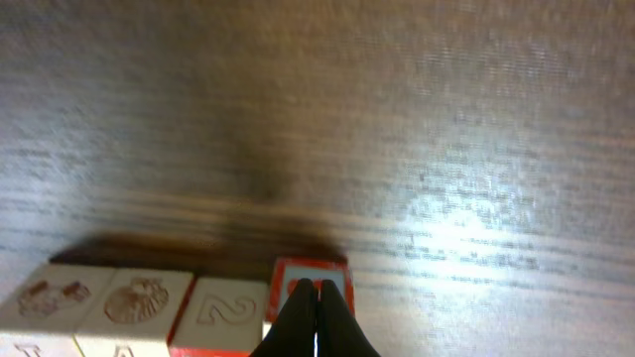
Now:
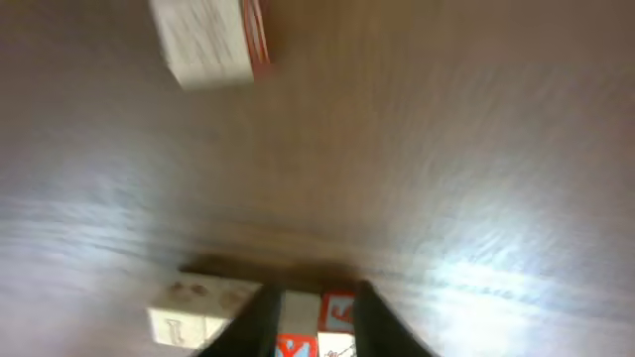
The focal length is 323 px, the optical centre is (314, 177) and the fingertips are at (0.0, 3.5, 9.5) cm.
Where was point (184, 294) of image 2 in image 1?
[48, 299]
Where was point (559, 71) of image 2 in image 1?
out of view
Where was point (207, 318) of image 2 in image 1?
[80, 339]
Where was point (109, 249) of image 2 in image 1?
out of view
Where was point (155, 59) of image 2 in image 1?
out of view
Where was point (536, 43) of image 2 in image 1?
out of view
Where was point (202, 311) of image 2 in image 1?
[72, 328]
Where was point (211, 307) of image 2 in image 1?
[88, 319]
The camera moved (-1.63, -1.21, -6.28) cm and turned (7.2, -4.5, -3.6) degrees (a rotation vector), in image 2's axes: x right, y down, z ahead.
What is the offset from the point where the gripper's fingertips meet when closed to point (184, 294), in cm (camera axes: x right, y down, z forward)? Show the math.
Same point in image 1: (48, 299)
Lens distortion: small
Without the rotation = (48, 299) rotated by (-7.2, 4.5, 3.6) degrees = (68, 322)
Parallax in x = 68 - 184 = -116 px
Pixels from centre = 68 - 314 = -246 px
Depth = (focal length * move right - pixels from centre * move ahead) / parallax = (323 * (-1.63) - (-246) * (-6.28)) / (-116) = (-526.49 - 1544.88) / (-116) = -2071.37 / (-116) = 17.9 cm
Right of the camera = (x - centre x) * depth / focal length = (184 - 314) * 17.9 / 323 = -7.2 cm
Down from the camera = (y - centre y) * depth / focal length = (294 - 177) * 17.9 / 323 = 6.5 cm
Offset = (right, down, depth) - fingertips = (-7.2, 6.5, 17.9) - (0.0, 3.5, 9.5) = (-7.2, 3.0, 8.4) cm
Between the fingers? no
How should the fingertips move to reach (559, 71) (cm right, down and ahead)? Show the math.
Same point in image 1: out of view, so can't triangulate
Depth by eye ≈ 13.0 cm
Right of the camera = (x - centre x) * depth / focal length = (559 - 314) * 13.0 / 323 = 9.9 cm
Down from the camera = (y - centre y) * depth / focal length = (71 - 177) * 13.0 / 323 = -4.3 cm
Offset = (right, down, depth) - fingertips = (9.9, -4.3, 13.0) - (0.0, 3.5, 9.5) = (9.9, -7.8, 3.5) cm
Between the fingers? no
